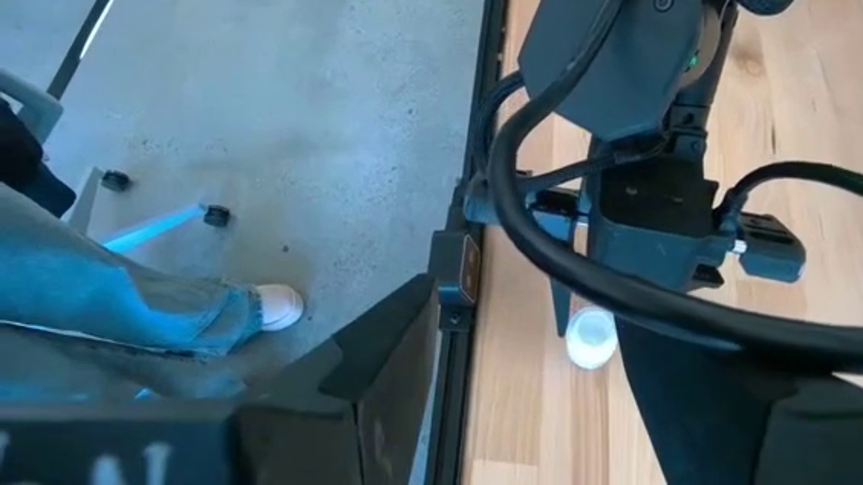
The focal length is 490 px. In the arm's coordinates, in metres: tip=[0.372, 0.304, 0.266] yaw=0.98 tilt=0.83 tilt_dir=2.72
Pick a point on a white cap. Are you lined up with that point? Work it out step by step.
White cap: pixel (589, 338)
Going straight down, the gripper lands at: (571, 395)
Offset right in the image ≈ 0.015 m
Offset up in the image ≈ 0.028 m
Image right, in the arm's axes = (cos(yaw), sin(yaw)) = (cos(0.98), sin(0.98)) = (0.557, 0.830)
Image up, in the arm's axes = (-sin(yaw), cos(yaw)) = (-0.830, 0.557)
Move = offset right × image right + offset up × image up = 0.015 × (0.557, 0.830) + 0.028 × (-0.830, 0.557) = (-0.015, 0.028) m
New position = tip + move = (0.372, 0.304) + (-0.015, 0.028) = (0.357, 0.332) m
Distance to move = √((-0.015)² + 0.028²) = 0.032 m
Lined up (within 0.02 m)? 0.032 ≥ 0.02, so no
